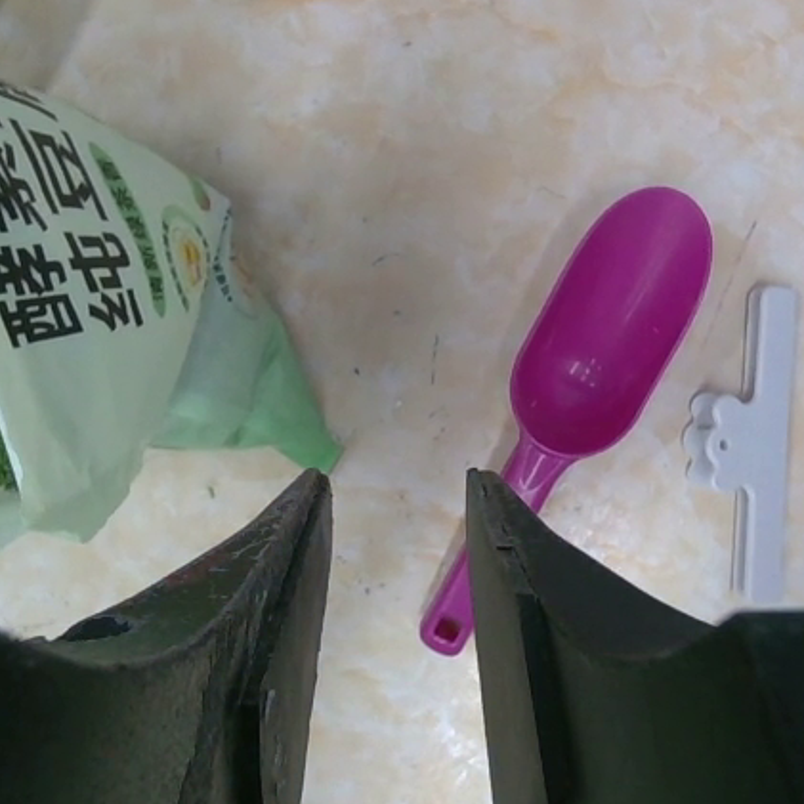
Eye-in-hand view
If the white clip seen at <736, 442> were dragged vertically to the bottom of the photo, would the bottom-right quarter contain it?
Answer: yes
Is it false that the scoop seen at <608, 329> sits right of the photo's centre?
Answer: no
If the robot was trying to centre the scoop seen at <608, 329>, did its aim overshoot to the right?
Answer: no
